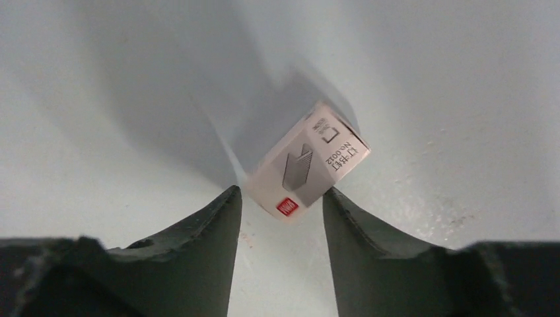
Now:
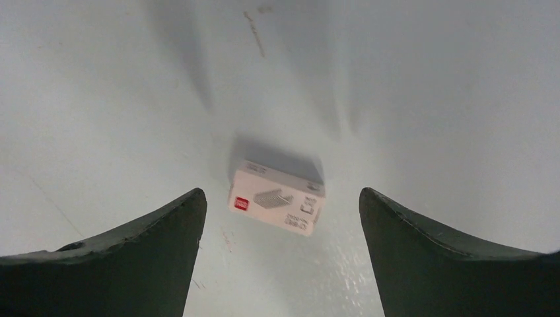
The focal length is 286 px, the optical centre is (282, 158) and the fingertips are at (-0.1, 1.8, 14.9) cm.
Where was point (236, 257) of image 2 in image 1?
[259, 255]
